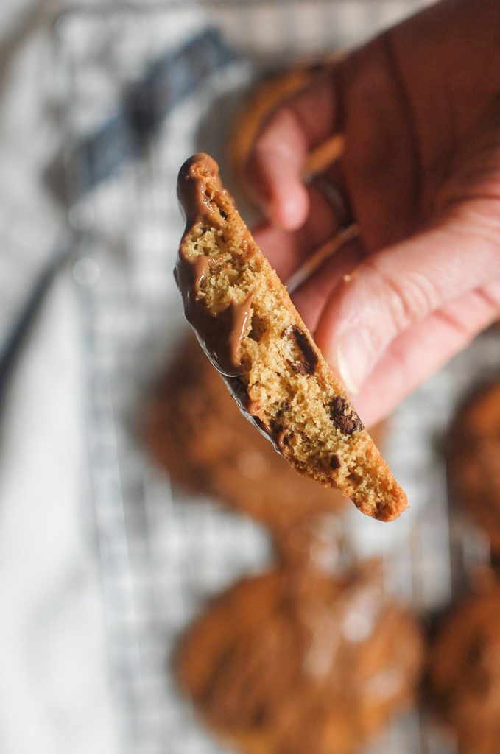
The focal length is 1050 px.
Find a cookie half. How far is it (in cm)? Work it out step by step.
Pixel: (272, 350)
Opposite edges: (181, 169), (383, 520)
Size in the image = √((383 − 181)² + (520 − 169)²) = 405 px
Actual size ≈ 7.3 cm
Distance from the camera = focal length × actual size / size in the image = 1050 × 7.3 / 405 = 18.9 cm
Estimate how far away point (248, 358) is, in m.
0.19
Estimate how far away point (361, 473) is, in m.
0.19
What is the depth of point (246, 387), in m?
0.19
